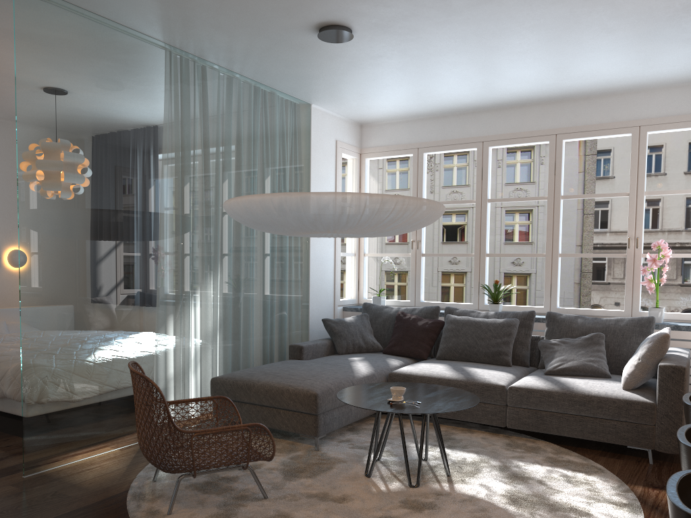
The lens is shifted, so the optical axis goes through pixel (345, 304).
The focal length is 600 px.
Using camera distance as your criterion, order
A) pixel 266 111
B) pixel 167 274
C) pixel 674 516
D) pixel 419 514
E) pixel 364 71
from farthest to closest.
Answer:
1. pixel 266 111
2. pixel 364 71
3. pixel 167 274
4. pixel 419 514
5. pixel 674 516

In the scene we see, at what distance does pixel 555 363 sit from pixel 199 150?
3.15 meters

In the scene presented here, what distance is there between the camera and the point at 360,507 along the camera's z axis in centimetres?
305

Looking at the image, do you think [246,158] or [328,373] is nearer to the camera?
[328,373]

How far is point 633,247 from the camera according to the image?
5.18 metres

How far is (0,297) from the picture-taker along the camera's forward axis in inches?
257

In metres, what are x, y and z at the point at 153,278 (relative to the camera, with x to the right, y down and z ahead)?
(-1.35, -0.18, 4.18)

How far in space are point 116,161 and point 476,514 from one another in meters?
3.05

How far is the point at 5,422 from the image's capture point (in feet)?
14.2

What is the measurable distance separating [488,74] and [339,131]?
6.04 ft

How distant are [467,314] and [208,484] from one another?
290cm

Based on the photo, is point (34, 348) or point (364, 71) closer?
point (34, 348)

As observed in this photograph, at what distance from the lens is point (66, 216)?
3599 mm

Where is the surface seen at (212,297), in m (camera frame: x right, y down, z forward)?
(-1.04, -0.05, 4.69)

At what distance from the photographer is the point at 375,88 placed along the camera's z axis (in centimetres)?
517

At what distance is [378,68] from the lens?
4663mm

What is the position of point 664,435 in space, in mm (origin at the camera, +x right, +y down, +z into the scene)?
(2011, 830, 3764)

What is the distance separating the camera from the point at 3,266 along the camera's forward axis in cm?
655

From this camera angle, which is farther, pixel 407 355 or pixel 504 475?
pixel 407 355

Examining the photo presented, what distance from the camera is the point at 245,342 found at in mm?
5048

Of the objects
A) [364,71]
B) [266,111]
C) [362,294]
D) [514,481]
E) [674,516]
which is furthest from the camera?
[362,294]

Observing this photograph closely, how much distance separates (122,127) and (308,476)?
99.8 inches

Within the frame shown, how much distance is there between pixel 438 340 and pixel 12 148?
5.09m
